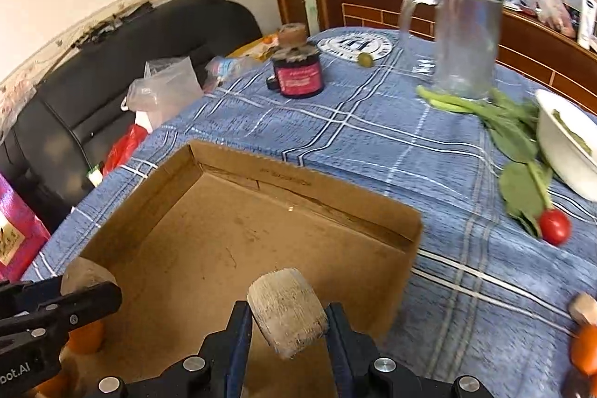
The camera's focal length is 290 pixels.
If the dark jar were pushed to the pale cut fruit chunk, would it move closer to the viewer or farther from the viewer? closer
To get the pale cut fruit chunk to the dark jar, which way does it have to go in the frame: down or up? up
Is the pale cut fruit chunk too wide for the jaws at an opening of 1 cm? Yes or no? yes
